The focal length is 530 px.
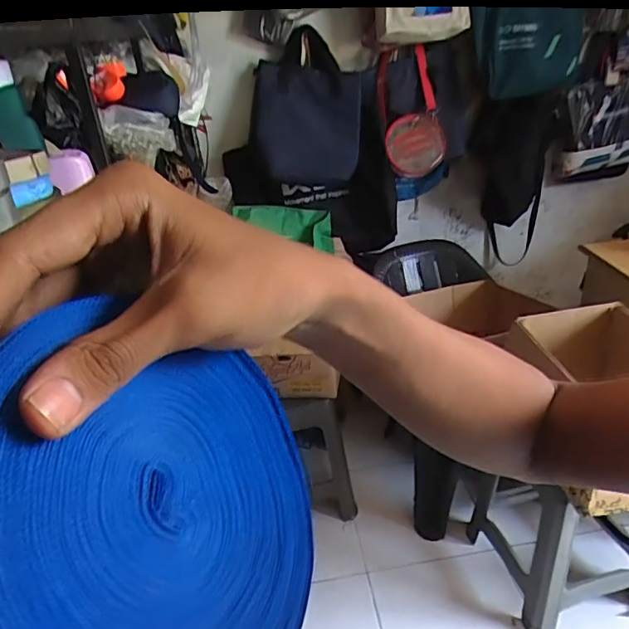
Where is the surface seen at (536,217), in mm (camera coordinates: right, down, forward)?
(897, -390, 2137)

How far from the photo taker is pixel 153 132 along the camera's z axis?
93.0 centimetres

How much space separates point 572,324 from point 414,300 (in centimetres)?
51.9

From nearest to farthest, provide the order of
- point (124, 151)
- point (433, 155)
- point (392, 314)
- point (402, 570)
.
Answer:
point (392, 314)
point (124, 151)
point (402, 570)
point (433, 155)

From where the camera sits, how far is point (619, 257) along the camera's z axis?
4.925 ft

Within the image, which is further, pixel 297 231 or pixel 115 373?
pixel 297 231

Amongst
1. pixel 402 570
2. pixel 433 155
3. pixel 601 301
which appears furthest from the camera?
pixel 433 155

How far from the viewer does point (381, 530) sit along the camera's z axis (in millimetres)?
1646

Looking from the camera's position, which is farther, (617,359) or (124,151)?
(617,359)

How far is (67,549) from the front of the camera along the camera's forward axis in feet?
0.488

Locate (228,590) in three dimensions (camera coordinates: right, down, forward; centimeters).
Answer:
(-3.0, 9.5, 18.3)

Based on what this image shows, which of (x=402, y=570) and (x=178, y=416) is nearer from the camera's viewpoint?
(x=178, y=416)

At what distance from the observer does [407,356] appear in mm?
268

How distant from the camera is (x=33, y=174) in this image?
24.28 inches

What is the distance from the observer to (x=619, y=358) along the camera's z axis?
4.451 ft

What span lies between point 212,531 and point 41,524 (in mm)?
61

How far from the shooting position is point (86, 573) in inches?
5.94

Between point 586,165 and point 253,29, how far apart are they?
1.355 m

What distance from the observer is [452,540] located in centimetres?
158.6

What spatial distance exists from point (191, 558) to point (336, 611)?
1.447 metres

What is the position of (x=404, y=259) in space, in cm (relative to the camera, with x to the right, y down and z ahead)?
(31.0, -19.0, 182.1)

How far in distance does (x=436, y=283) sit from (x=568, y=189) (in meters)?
0.754

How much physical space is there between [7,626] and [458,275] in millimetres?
1899
